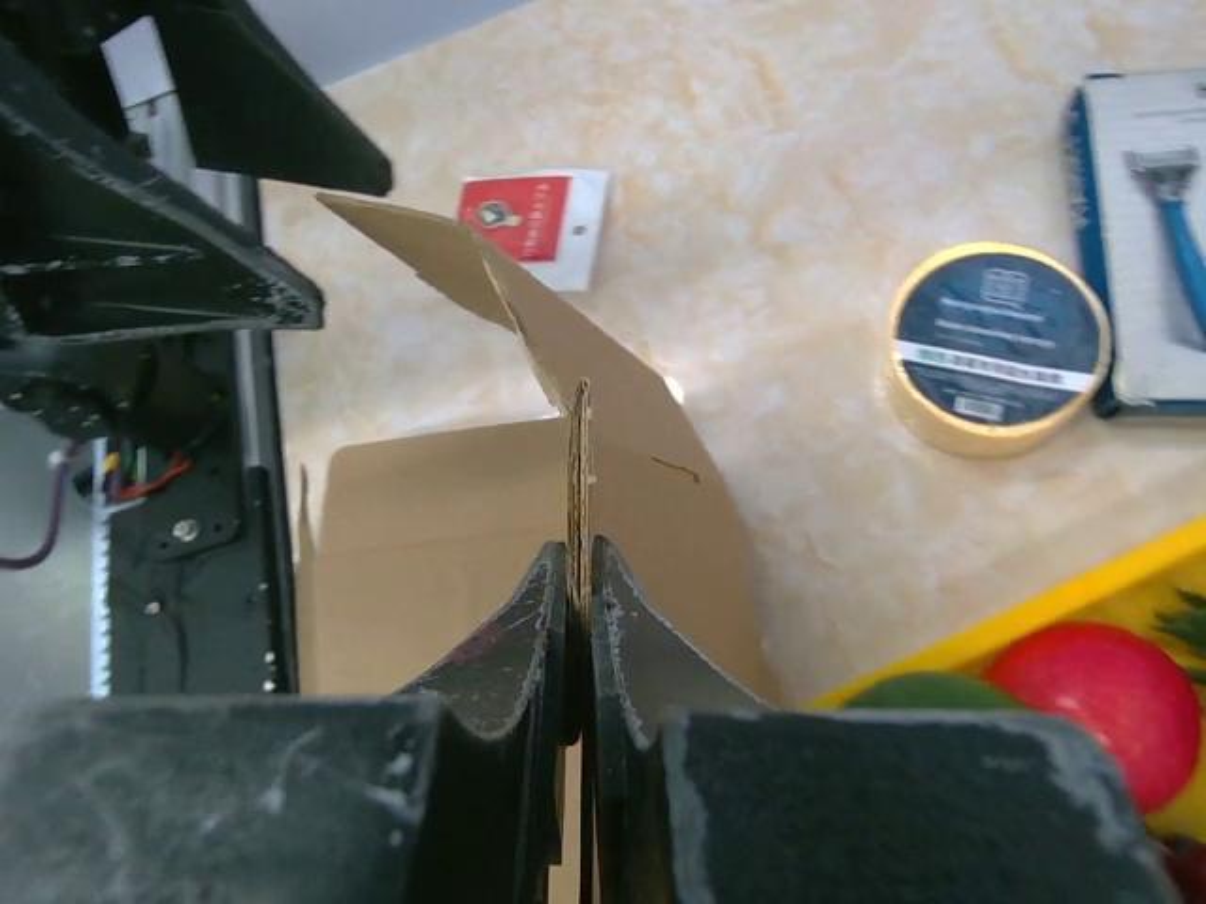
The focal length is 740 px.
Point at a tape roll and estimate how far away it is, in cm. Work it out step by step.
Location: (999, 330)
Endpoints: (999, 243), (999, 456)
Size in pixels = 456 - 243 = 213 px
Real size: about 11.0 cm
Depth = focal length * real size / size in pixels = 740 * 11.0 / 213 = 38.2 cm
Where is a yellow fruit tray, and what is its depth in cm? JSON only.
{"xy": [1137, 584], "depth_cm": 31.5}
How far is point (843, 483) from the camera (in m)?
0.401
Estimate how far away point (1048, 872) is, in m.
0.030
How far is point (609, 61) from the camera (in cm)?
52.3
